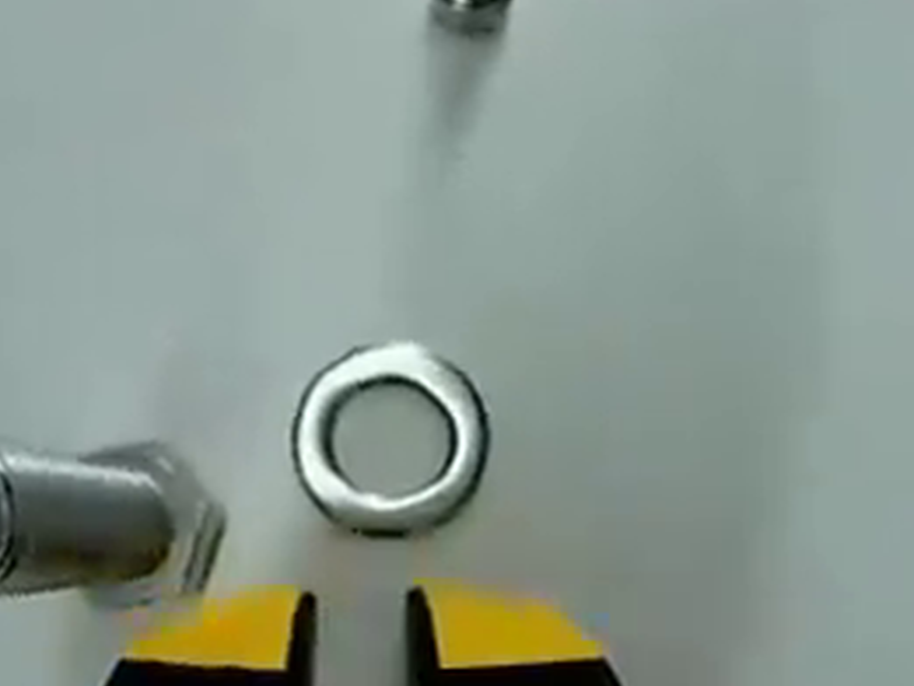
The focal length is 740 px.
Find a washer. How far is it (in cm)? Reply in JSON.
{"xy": [397, 362], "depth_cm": 14.0}
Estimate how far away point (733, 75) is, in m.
0.159
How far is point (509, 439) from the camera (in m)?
0.136
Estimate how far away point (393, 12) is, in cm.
17.0
